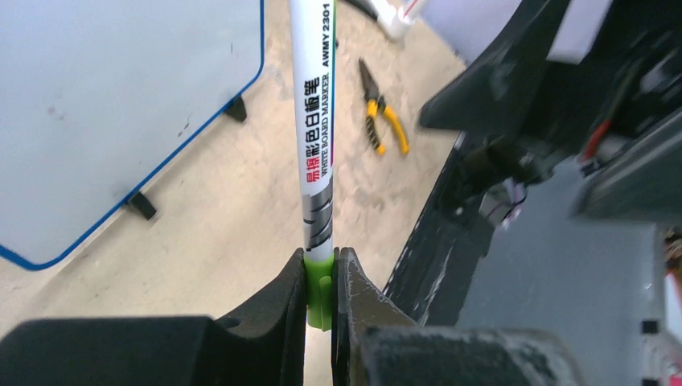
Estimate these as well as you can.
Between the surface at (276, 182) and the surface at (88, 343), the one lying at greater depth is the surface at (276, 182).
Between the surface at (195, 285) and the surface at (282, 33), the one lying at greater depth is the surface at (282, 33).
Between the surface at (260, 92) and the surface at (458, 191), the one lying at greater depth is the surface at (458, 191).
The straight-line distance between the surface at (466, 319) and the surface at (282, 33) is 465 mm.
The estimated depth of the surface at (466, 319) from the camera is 459 mm.
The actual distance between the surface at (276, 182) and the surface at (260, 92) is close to 121 mm.
